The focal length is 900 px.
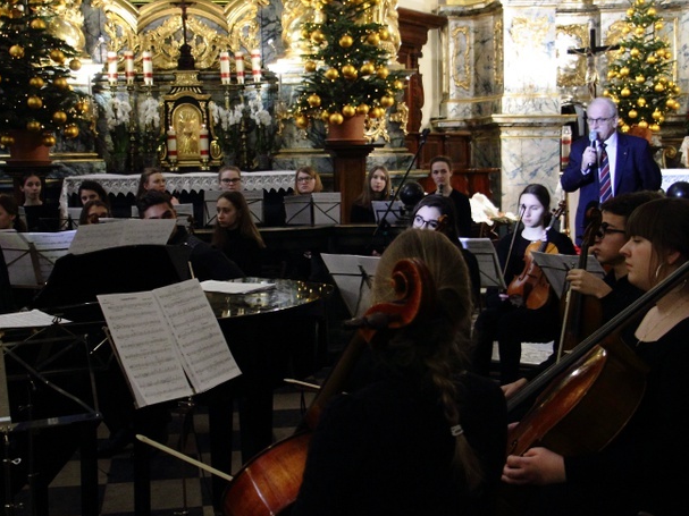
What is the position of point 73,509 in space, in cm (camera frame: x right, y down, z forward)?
(-133, 124, 444)

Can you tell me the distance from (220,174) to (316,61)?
8.98 feet

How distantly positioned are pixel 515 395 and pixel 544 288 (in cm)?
261

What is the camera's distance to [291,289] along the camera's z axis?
4.71 meters

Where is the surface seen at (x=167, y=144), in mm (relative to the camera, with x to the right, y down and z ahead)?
(-2245, -1439, 11434)

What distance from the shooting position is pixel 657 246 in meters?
2.79

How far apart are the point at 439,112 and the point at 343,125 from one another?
6650 mm

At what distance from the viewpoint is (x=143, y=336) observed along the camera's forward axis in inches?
115

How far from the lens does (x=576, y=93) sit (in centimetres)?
1622

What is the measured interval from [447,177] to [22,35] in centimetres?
493

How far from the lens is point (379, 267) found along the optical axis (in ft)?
6.57

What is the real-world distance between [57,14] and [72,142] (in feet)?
5.31

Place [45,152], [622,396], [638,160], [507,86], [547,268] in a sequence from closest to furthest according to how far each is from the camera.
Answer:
[622,396], [547,268], [638,160], [45,152], [507,86]

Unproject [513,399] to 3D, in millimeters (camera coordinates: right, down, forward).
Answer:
(477, 400, 2537)

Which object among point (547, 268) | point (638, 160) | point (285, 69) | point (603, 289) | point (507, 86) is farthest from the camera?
point (507, 86)

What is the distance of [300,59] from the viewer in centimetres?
1196

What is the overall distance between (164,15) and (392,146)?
11.8ft

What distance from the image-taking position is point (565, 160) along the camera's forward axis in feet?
51.2

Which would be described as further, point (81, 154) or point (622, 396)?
point (81, 154)

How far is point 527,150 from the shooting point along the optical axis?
49.5 feet

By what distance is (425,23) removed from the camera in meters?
15.7

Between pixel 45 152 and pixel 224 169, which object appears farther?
pixel 45 152

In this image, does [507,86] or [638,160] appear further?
[507,86]
